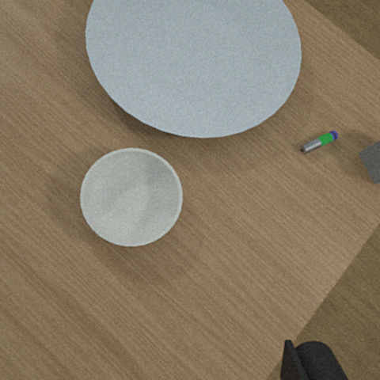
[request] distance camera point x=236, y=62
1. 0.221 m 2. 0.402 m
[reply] 2. 0.402 m
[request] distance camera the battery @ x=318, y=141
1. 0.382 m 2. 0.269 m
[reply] 1. 0.382 m
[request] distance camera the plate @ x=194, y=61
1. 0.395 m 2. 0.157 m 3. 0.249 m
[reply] 1. 0.395 m
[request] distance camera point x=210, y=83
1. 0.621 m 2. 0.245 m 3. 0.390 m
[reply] 3. 0.390 m
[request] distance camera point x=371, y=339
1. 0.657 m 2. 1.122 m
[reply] 2. 1.122 m
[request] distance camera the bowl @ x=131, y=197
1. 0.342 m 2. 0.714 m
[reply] 1. 0.342 m
